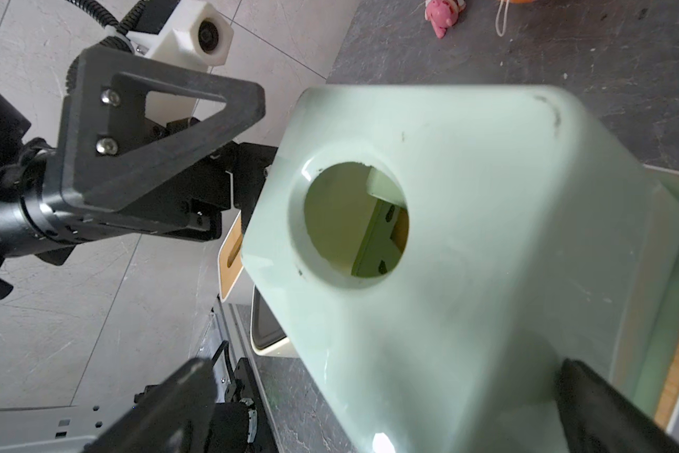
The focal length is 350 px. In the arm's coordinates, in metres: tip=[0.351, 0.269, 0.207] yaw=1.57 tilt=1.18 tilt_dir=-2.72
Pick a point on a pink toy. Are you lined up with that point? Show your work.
Pink toy: pixel (445, 6)
Where the gripper would land if lowered straight down: (392, 375)
Gap right in the image ≈ -0.066 m (measured in the arm's xy plane; from this camera angle, the point appears right of the landing spot)
Gap up in the image ≈ 0.367 m
Image right, in the arm's axes = (cos(yaw), sin(yaw)) = (cos(1.57), sin(1.57)) = (0.001, 1.000)
Image up, in the arm's axes = (-sin(yaw), cos(yaw)) = (-1.000, 0.001)
Move = gap right × image right + gap up × image up = -0.066 × (0.001, 1.000) + 0.367 × (-1.000, 0.001) = (-0.367, -0.066) m
Target = tip + move = (0.351, 0.269) + (-0.367, -0.066) = (-0.016, 0.203) m
Length of the move = √((-0.367)² + (-0.066)²) = 0.373 m
Lined up (within 0.02 m)? 0.373 ≥ 0.02, so no
